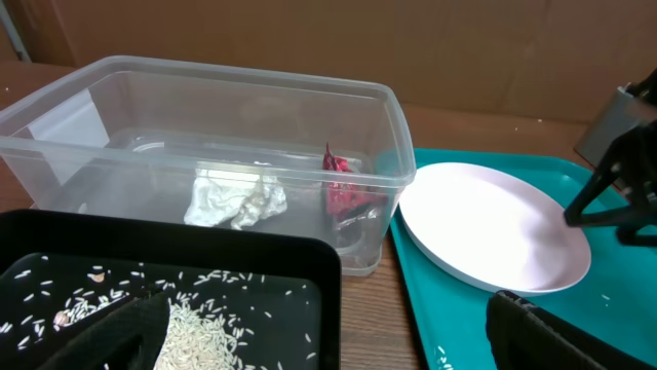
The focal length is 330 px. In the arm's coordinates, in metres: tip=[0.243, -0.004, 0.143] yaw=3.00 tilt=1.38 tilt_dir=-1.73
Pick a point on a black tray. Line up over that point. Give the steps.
Black tray: at (83, 242)
Spot straight below the gripper: below the image
Gap right in the image ≈ -0.184 m
Gap up in the image ≈ 0.128 m
Image right, in the arm's axes = (cos(yaw), sin(yaw)) = (cos(3.00), sin(3.00)) = (-0.990, 0.141)
Image up, in the arm's axes = (-sin(yaw), cos(yaw)) = (-0.141, -0.990)
Move = gap right · image right + gap up · image up = -0.184 · (-0.990, 0.141) + 0.128 · (-0.141, -0.990) = (0.164, -0.153) m
New position = tip + move = (0.243, -0.004) + (0.164, -0.153) = (0.407, -0.157) m
Distance to move = √(0.164² + (-0.153)²) = 0.224 m
Already lined up (within 0.02 m)? 0.224 ≥ 0.02, so no
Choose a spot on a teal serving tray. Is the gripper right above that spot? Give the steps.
Teal serving tray: at (608, 304)
Spot straight below the gripper: below the image
Gap right in the image ≈ 0.268 m
Gap up in the image ≈ 0.116 m
Image right, in the arm's axes = (cos(yaw), sin(yaw)) = (cos(3.00), sin(3.00)) = (-0.990, 0.141)
Image up, in the arm's axes = (-sin(yaw), cos(yaw)) = (-0.141, -0.990)
Move = gap right · image right + gap up · image up = 0.268 · (-0.990, 0.141) + 0.116 · (-0.141, -0.990) = (-0.282, -0.077) m
New position = tip + move = (0.243, -0.004) + (-0.282, -0.077) = (-0.039, -0.081) m
Distance to move = √((-0.282)² + (-0.077)²) = 0.292 m
Lined up (within 0.02 m)? 0.292 ≥ 0.02, so no
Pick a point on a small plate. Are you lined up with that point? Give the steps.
Small plate: at (487, 227)
Spot straight below the gripper: below the image
Gap right in the image ≈ 0.186 m
Gap up in the image ≈ 0.199 m
Image right, in the arm's axes = (cos(yaw), sin(yaw)) = (cos(3.00), sin(3.00)) = (-0.990, 0.141)
Image up, in the arm's axes = (-sin(yaw), cos(yaw)) = (-0.141, -0.990)
Move = gap right · image right + gap up · image up = 0.186 · (-0.990, 0.141) + 0.199 · (-0.141, -0.990) = (-0.212, -0.171) m
New position = tip + move = (0.243, -0.004) + (-0.212, -0.171) = (0.031, -0.175) m
Distance to move = √((-0.212)² + (-0.171)²) = 0.272 m
Lined up (within 0.02 m)? 0.272 ≥ 0.02, so no
